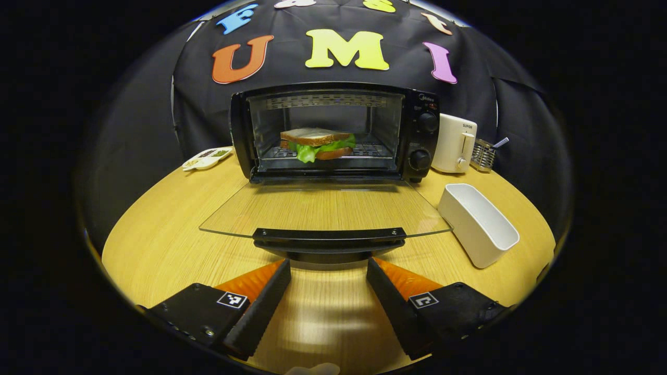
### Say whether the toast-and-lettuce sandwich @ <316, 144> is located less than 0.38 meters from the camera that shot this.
yes

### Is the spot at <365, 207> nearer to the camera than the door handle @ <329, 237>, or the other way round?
the door handle @ <329, 237>

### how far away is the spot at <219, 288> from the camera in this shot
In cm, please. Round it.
7 centimeters

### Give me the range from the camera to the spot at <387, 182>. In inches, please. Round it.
11 inches

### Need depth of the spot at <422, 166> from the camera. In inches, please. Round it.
9 inches

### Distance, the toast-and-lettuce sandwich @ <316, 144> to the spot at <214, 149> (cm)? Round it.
45 centimeters

